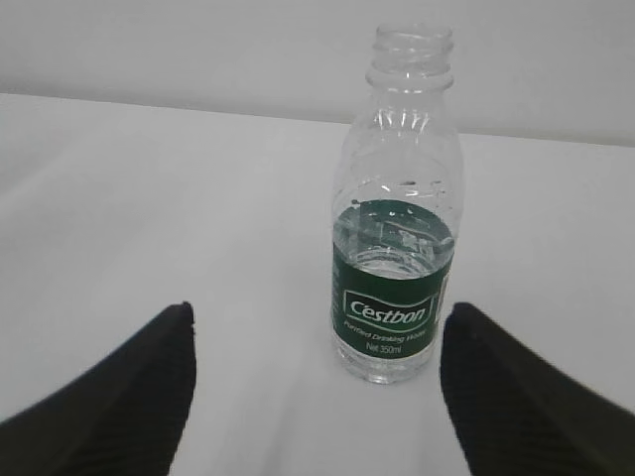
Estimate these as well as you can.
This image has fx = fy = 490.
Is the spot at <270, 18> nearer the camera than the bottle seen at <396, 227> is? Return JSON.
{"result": false}
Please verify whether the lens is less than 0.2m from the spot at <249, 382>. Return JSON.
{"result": false}
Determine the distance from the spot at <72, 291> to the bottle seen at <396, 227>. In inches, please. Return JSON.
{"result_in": 8.7}
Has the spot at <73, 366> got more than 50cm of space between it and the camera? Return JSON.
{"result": false}
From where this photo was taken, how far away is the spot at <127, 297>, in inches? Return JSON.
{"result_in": 12.1}
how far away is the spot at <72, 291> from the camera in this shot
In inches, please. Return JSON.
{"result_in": 12.2}
